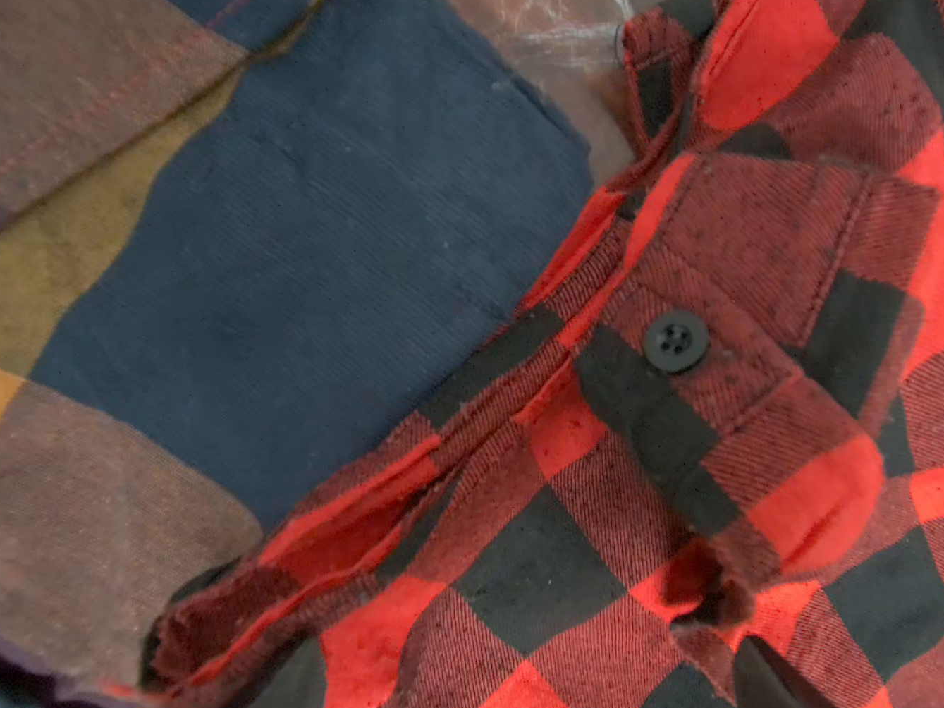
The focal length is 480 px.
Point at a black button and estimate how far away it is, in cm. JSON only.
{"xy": [675, 336], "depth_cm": 9.2}
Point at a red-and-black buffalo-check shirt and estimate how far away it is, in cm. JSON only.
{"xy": [909, 489], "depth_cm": 14.0}
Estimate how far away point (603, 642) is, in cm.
14.5
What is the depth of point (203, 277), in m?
0.098
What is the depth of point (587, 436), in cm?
13.2
